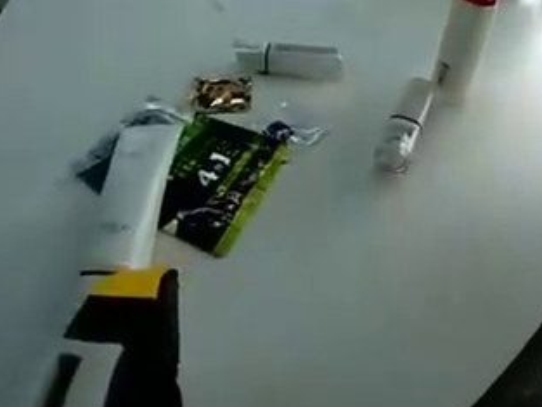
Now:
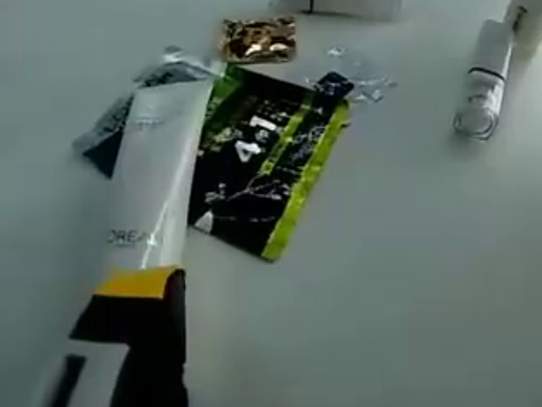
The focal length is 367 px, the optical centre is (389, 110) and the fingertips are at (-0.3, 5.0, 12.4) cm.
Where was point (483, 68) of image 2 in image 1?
[402, 115]
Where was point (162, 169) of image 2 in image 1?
[140, 189]
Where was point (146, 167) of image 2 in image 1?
[128, 187]
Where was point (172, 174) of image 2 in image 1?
[148, 193]
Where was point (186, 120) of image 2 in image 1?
[160, 153]
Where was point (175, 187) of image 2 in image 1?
[150, 203]
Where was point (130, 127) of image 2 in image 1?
[116, 157]
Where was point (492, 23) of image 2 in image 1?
[419, 79]
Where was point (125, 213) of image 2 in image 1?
[110, 222]
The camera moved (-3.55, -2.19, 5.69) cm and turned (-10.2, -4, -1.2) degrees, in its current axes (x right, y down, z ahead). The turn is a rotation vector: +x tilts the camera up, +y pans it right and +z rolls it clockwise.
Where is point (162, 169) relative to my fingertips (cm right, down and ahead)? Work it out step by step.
Match in image 1: (140, 189)
Lens distortion: too large to triangulate
Depth by eye ≈ 16.4 cm
Right of the camera ≈ -11.9 cm
Down from the camera ≈ 3.1 cm
Offset = (right, down, depth) - fingertips = (-11.9, 3.1, 16.4) - (-0.3, 5.0, 12.4) = (-11.6, -1.9, 4.0) cm
Between the fingers? no
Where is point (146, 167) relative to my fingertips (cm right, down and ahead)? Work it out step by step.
Match in image 1: (128, 187)
Lens distortion: too large to triangulate
Depth by eye ≈ 16.2 cm
Right of the camera ≈ -13.0 cm
Down from the camera ≈ 3.0 cm
Offset = (right, down, depth) - fingertips = (-13.0, 3.0, 16.2) - (-0.3, 5.0, 12.4) = (-12.7, -2.0, 3.8) cm
Between the fingers? no
